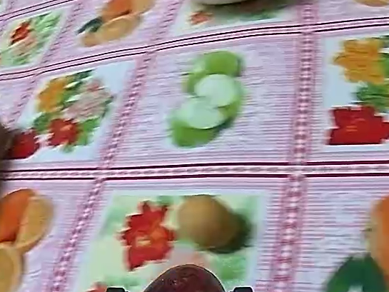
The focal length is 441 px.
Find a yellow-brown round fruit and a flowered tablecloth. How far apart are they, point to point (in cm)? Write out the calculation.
Yellow-brown round fruit: pixel (208, 222), depth ≈ 20.1 cm
Flowered tablecloth: pixel (379, 125), depth ≈ 21.8 cm
Difference in the image plane ≈ 10.7 cm
Depth difference = 21.8 - 20.1 = 1.7 cm
Total distance = √(difference in the image plane² + depth difference²) = √(10.7² + 1.7²) = 10.8 cm
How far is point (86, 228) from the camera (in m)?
0.254
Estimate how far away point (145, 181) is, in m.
0.258
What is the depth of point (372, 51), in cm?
25.1
